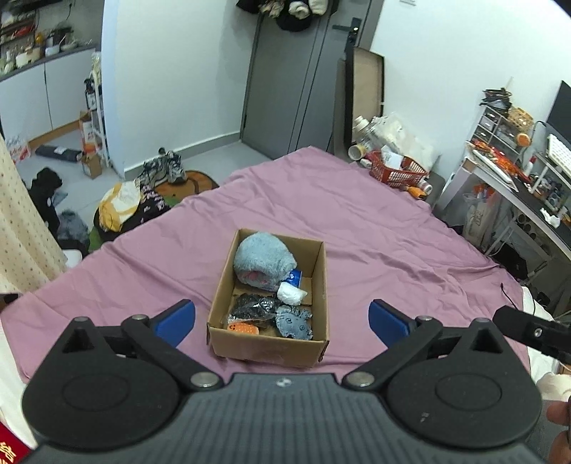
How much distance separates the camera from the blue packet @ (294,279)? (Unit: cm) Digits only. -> 44.8
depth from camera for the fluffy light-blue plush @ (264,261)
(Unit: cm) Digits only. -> 39.2
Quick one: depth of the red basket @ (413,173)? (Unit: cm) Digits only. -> 79.2
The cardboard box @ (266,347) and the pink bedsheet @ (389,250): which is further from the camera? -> pink bedsheet
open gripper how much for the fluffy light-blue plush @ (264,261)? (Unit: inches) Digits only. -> 3.4
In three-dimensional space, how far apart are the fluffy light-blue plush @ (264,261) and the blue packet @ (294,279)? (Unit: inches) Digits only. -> 3.2
